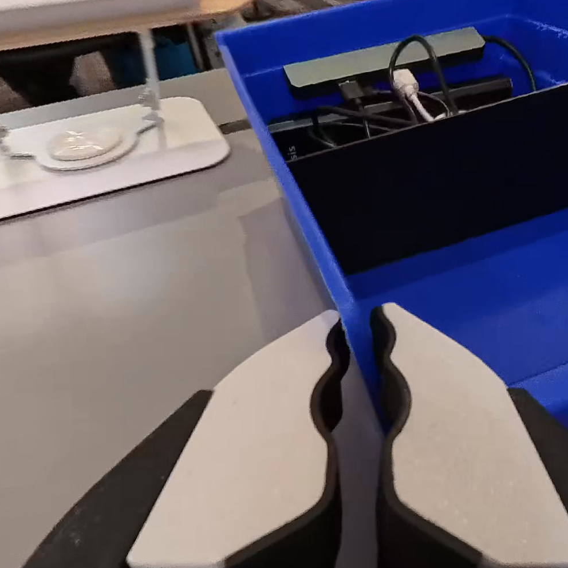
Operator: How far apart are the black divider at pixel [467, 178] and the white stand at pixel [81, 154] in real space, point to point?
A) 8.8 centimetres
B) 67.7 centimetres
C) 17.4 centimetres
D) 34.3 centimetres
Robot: D
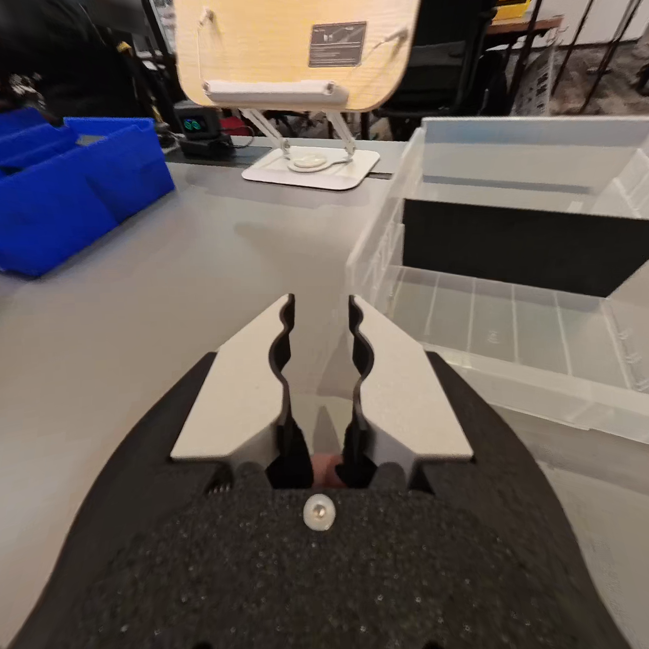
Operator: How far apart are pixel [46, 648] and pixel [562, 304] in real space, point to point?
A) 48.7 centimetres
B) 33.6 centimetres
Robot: B
